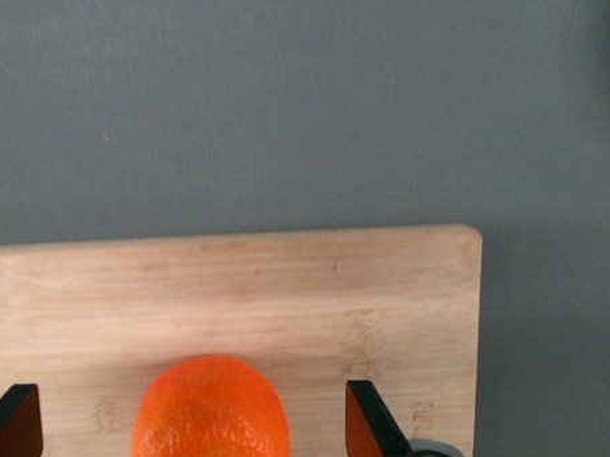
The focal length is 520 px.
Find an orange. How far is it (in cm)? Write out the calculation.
Position in the image: (211, 441)
Edges: (131, 445), (289, 445)
Apparent size = 289 − 131 = 158 px
Actual size ≈ 6.3 cm
Depth = focal length × actual size ÷ apparent size = 520 × 6.3 ÷ 158 = 20.7 cm
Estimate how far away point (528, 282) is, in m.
0.26
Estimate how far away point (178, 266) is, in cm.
24.0
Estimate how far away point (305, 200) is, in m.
0.25
